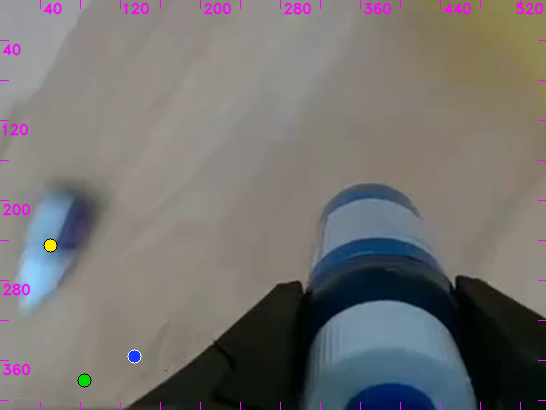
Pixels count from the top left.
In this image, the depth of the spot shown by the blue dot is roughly 24.1 cm.
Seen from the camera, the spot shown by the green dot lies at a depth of 24.4 cm.
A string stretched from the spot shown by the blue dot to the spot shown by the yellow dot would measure 6.3 cm.
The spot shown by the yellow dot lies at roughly 21.7 cm from the camera.
